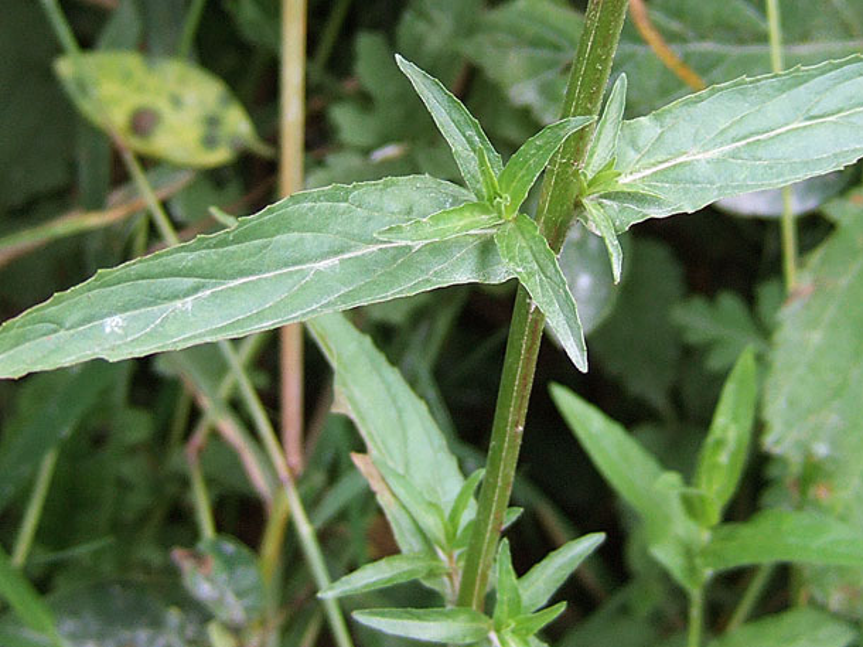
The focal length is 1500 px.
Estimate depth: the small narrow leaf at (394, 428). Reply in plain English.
It's about 0.230 m away.
